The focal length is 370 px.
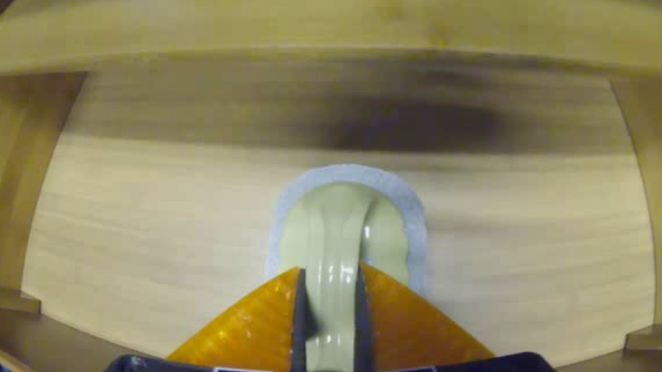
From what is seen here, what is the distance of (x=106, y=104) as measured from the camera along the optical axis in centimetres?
28.3

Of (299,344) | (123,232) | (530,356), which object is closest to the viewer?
(530,356)

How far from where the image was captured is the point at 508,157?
227 millimetres

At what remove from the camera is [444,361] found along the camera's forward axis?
82mm

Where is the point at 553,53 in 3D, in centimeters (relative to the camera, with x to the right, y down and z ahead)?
(8.9, -5.6, 11.9)

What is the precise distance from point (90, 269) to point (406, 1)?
278 millimetres

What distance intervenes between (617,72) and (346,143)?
173mm

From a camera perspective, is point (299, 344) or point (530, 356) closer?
point (530, 356)

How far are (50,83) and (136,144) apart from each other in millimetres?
113

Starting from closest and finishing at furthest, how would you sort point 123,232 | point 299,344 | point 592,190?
1. point 299,344
2. point 592,190
3. point 123,232

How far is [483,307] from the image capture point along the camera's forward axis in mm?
192

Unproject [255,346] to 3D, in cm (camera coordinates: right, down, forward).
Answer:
(-2.0, 5.2, 9.3)

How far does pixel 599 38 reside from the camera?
120 millimetres

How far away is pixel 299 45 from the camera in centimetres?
13.0

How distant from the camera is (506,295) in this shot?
19.3cm

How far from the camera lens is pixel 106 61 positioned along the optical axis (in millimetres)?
143

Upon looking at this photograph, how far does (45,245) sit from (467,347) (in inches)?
11.99

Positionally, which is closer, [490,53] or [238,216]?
[490,53]

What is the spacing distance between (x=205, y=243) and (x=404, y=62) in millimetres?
173

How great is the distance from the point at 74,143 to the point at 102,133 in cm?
3.3

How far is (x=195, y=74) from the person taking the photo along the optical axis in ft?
0.939

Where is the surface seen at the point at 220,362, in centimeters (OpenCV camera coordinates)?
(-2.8, 5.4, 8.4)

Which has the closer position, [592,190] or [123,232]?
[592,190]
